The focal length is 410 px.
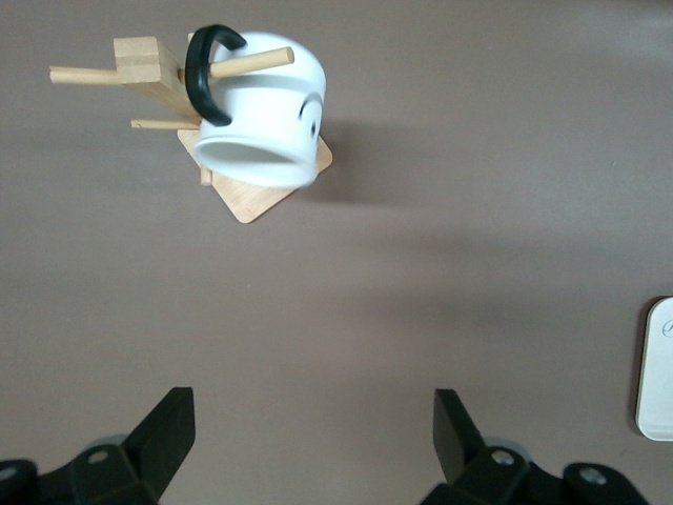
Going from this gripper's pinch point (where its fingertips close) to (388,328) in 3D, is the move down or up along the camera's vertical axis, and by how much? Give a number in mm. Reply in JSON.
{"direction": "down", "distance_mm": 44}

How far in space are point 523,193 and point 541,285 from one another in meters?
0.138

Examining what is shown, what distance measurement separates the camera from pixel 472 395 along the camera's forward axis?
615 millimetres

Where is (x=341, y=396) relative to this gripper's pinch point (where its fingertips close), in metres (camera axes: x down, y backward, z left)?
(0.148, -0.452, -0.012)

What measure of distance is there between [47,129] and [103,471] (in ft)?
2.085

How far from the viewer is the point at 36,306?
23.68 inches

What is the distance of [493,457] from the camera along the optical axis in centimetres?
10.5

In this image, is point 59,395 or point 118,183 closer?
point 118,183

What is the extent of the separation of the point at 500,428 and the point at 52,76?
0.677m

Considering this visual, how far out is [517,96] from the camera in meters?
0.561

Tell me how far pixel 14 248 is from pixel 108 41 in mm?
328

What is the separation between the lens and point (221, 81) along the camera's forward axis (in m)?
0.280

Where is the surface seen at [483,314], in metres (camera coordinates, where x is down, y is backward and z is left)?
(0.084, -0.600, -0.211)

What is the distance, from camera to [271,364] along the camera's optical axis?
2.003 ft

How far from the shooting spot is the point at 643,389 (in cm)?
60.5

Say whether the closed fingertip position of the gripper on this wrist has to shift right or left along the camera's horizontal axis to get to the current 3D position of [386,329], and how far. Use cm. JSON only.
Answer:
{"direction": "right", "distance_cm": 7.9}

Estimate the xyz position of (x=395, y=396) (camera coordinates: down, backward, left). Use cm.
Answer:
(21.1, -61.6, -8.5)

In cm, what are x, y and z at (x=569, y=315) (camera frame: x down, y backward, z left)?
(8.6, -59.9, -34.0)

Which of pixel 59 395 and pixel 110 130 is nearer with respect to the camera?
pixel 110 130

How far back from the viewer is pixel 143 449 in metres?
0.115

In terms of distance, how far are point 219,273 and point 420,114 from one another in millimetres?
364

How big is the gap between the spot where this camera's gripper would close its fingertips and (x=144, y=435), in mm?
67

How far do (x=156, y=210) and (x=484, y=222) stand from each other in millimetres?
471

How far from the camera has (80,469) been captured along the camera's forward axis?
100 millimetres

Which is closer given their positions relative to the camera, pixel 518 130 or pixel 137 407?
pixel 518 130
